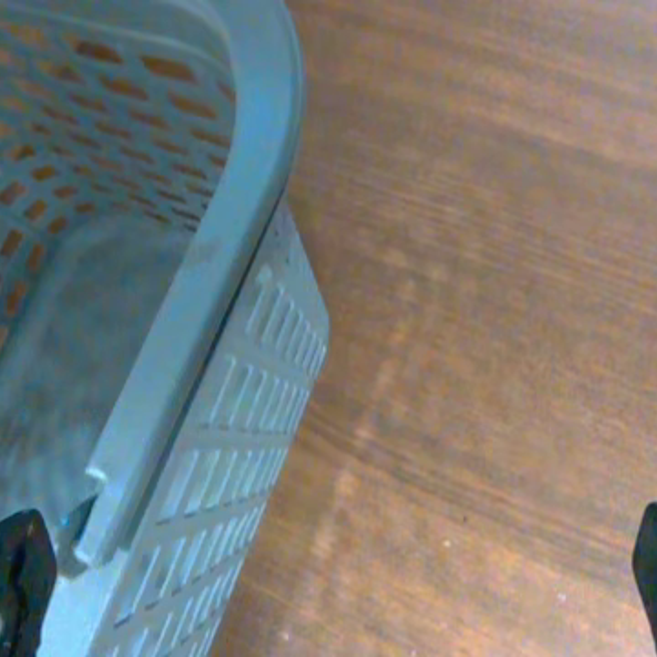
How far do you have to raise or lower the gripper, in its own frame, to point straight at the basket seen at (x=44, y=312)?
It's 11.1cm down.
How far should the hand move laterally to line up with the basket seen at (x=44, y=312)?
About 22.8cm left, I think.
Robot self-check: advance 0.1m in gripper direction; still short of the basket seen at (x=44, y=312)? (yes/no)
Yes.
